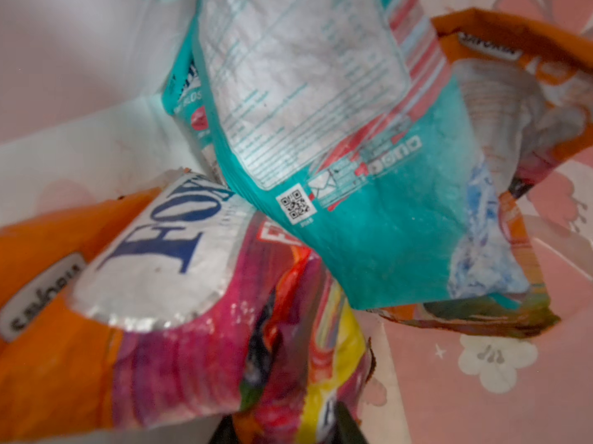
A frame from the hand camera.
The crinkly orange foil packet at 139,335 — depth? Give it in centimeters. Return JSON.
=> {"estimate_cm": 5.9}
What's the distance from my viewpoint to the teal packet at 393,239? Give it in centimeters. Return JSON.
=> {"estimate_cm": 9.6}
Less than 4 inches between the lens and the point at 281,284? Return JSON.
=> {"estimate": true}
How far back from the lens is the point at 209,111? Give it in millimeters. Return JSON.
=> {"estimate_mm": 98}
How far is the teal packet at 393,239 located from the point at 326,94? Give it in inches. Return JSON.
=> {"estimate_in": 1.9}
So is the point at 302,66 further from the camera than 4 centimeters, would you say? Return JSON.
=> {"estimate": true}
